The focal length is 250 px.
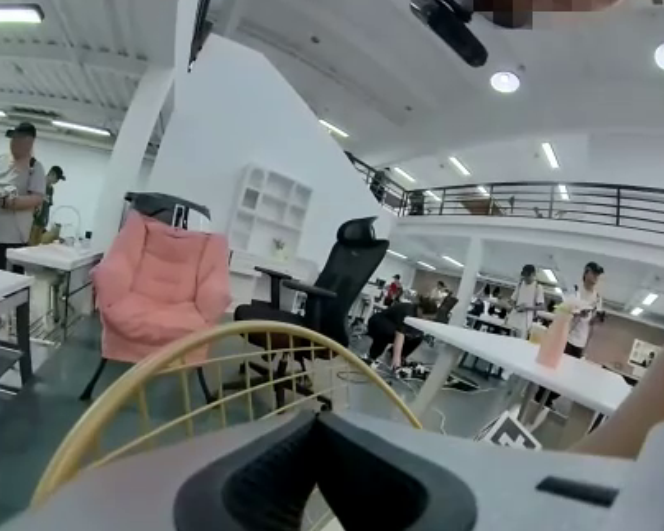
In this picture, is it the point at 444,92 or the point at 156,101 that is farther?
the point at 444,92

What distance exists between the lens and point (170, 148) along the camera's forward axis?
2.496 meters

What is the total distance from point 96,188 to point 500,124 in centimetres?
866.5

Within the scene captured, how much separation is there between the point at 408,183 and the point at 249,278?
781.2 cm

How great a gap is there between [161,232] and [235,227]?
177.7 centimetres

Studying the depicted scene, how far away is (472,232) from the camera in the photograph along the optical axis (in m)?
5.153

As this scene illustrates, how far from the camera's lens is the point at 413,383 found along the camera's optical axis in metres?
2.135

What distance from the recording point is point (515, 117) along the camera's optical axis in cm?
479.4

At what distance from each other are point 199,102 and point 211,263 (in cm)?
255.1

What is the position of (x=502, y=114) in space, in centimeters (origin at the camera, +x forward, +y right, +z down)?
(493.8, 406.4, -368.6)

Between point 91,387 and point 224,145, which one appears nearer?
point 91,387

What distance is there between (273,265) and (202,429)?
2.129 meters

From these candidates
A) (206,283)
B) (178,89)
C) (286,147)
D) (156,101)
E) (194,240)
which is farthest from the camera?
(286,147)

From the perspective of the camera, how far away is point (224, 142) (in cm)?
285.0

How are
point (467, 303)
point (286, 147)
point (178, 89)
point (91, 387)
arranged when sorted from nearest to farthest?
point (91, 387) → point (178, 89) → point (286, 147) → point (467, 303)

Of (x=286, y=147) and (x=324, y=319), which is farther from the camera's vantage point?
(x=286, y=147)

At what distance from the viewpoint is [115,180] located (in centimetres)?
163.4

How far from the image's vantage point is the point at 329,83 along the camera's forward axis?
5877 millimetres

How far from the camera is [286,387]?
1230 mm

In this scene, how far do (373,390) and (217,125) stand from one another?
3.427m

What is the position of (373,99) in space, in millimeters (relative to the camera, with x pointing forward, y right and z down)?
(6226, 1184, -4573)

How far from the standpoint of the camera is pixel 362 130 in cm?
747.5

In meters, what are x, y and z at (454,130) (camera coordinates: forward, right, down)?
(5.998, 3.276, -3.648)
